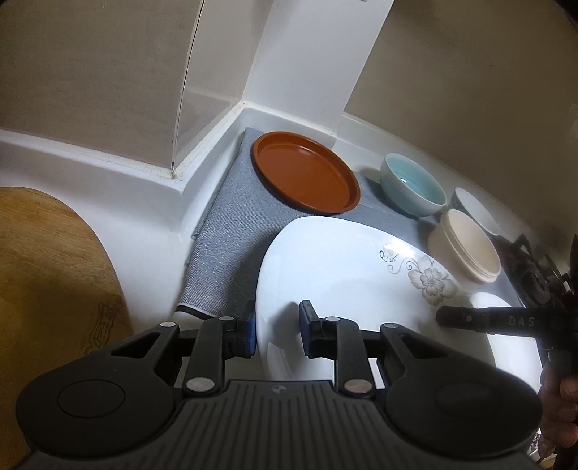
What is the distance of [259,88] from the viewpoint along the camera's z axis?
0.336m

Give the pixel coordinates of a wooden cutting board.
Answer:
[47, 274]

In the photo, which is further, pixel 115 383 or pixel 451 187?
pixel 451 187

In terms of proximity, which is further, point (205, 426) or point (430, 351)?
point (430, 351)

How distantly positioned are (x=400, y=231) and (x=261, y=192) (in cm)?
19.6

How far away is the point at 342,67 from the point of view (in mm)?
304

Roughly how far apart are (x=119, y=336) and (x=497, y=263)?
451mm

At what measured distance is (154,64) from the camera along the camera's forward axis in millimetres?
129

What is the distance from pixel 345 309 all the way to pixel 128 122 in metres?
0.214

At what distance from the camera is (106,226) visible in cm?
19.7

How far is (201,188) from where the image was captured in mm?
252

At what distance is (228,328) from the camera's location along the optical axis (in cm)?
10.0

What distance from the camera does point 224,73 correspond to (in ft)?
0.693

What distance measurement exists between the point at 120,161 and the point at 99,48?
0.307ft

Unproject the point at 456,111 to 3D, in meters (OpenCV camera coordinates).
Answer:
(0.375, -0.275, 0.433)

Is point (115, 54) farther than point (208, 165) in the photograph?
No

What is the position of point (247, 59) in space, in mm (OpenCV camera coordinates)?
(-40, -219, 270)

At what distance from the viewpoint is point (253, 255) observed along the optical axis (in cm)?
22.4
